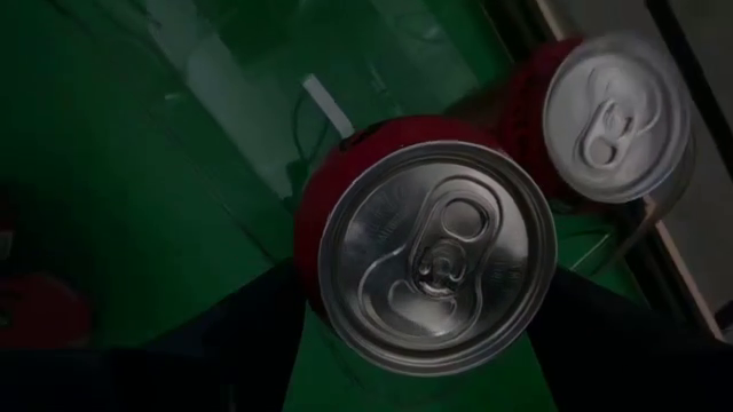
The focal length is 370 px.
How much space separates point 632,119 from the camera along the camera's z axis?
0.121 m

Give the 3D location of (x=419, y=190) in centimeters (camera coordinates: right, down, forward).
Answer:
(1.1, -0.4, 8.0)

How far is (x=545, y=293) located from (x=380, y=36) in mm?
201

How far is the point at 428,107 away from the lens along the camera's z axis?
243mm

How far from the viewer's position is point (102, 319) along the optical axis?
22.4 centimetres

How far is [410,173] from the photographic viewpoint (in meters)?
0.079

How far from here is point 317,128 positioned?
23.4 centimetres

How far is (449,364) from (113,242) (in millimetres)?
220

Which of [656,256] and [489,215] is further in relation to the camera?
[656,256]

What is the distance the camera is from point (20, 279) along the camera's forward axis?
7.60 inches

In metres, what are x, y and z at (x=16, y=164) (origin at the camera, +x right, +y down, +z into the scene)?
(-0.203, -0.025, 0.212)

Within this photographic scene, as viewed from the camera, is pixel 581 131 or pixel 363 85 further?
pixel 363 85

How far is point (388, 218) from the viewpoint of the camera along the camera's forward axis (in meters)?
0.081

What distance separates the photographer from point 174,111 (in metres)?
0.222

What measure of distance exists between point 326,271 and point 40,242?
0.749 ft

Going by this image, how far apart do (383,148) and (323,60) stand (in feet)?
0.571
